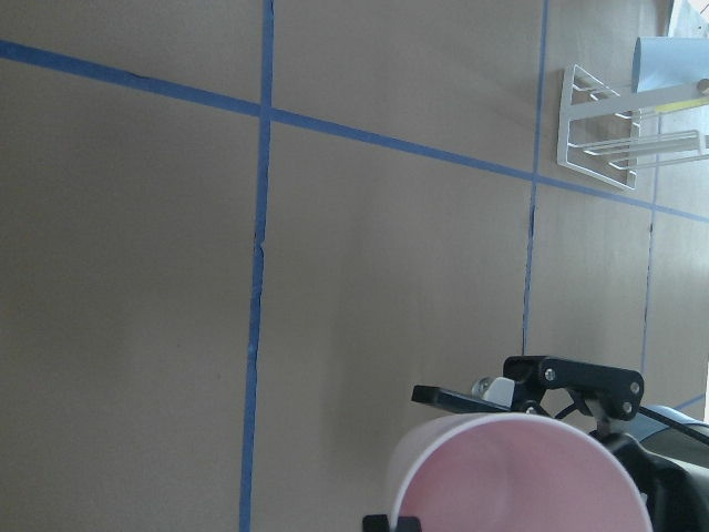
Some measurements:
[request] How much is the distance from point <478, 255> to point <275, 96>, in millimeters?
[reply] Somewhere around 298 mm.
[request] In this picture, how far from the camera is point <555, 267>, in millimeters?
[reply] I'd estimate 703 mm.
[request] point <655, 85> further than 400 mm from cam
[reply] yes
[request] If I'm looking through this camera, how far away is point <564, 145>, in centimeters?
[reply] Approximately 68.6 cm.
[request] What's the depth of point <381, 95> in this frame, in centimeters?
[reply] About 47.7 cm.
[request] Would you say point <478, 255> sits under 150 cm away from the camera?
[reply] yes
